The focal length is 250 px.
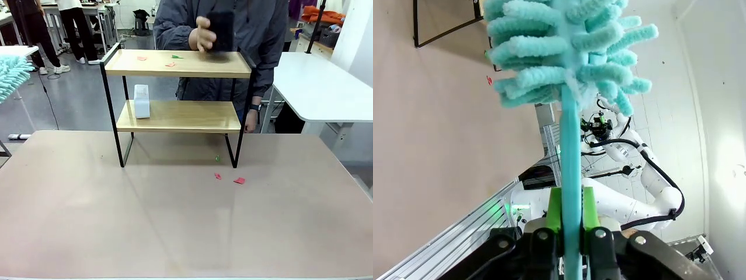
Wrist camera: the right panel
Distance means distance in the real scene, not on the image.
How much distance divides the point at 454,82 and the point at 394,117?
23.4 cm

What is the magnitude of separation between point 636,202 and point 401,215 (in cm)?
82.8

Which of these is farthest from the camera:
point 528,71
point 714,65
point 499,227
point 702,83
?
point 702,83

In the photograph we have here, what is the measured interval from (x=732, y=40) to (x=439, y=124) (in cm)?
262.4

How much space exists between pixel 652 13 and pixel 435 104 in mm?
3660

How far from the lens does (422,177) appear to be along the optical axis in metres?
0.40

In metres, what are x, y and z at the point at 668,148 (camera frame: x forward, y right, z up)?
(3.499, 1.622, -0.126)

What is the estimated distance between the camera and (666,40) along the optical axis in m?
3.23

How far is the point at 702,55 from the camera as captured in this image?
106.94 inches

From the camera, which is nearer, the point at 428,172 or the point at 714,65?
the point at 428,172

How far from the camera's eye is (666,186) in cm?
96.8

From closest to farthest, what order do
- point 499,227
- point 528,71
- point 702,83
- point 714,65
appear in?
point 528,71, point 499,227, point 714,65, point 702,83

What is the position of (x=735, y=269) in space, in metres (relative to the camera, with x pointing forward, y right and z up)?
(2.335, 2.269, -1.652)

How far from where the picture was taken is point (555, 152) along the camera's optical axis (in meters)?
2.11

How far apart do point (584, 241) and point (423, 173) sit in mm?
396

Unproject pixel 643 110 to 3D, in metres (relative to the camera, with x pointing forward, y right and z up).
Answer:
(3.511, 1.239, 0.430)

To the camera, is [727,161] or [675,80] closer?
[727,161]

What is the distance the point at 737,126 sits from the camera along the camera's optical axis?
7.352 feet

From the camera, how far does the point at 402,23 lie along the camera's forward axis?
38.6 centimetres

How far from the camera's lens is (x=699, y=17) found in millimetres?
2423

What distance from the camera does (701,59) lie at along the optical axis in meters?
2.78

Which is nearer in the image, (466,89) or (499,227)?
(466,89)

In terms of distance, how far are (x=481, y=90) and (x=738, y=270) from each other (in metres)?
3.41
